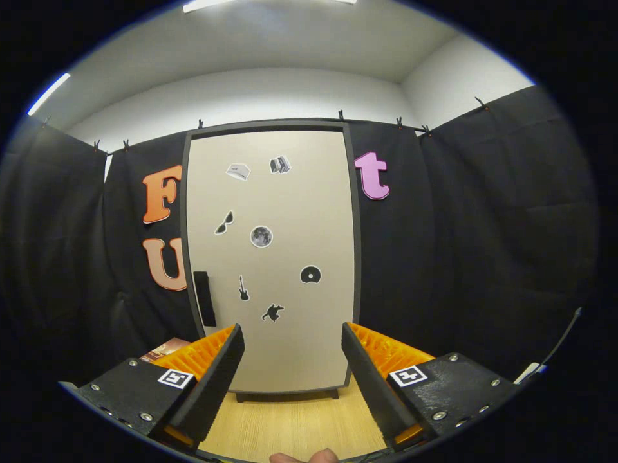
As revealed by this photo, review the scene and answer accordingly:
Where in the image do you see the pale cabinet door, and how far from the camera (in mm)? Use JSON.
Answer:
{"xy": [271, 256], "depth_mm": 425}

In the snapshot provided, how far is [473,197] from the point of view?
31.80 inches

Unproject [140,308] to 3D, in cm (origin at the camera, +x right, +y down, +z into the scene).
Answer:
(-97.6, 50.6, 85.0)

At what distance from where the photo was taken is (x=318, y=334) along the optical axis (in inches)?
17.33

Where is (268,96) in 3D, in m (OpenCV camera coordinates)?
(-0.266, -1.104, 1.182)

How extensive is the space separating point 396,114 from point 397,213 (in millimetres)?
1048

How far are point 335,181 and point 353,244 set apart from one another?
161mm

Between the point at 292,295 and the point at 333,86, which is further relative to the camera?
the point at 333,86

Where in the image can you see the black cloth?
[488,225]

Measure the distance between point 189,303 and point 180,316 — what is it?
124 millimetres

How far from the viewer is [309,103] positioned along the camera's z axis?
123.5 cm

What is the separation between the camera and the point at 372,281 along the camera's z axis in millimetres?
1106

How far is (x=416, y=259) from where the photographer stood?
114.7 cm

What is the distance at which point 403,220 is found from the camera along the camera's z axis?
1140 mm

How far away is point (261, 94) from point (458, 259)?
1.728 meters

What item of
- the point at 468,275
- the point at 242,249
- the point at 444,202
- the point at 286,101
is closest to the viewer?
the point at 242,249

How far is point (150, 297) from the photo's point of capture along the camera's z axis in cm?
88.3

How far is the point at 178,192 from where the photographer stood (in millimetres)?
936

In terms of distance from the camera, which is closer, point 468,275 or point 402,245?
point 468,275
